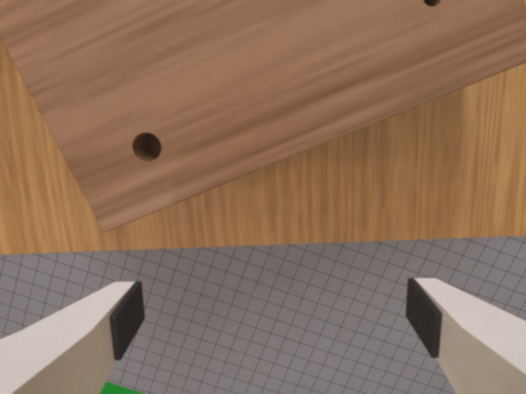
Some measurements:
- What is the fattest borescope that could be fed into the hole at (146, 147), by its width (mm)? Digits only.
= 11
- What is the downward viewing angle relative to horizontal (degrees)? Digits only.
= 76
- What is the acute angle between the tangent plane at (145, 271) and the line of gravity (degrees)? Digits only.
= 90
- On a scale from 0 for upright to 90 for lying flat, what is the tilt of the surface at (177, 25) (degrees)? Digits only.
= 90
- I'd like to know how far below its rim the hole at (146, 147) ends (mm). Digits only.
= 18
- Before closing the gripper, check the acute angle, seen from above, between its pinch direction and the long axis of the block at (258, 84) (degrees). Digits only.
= 21
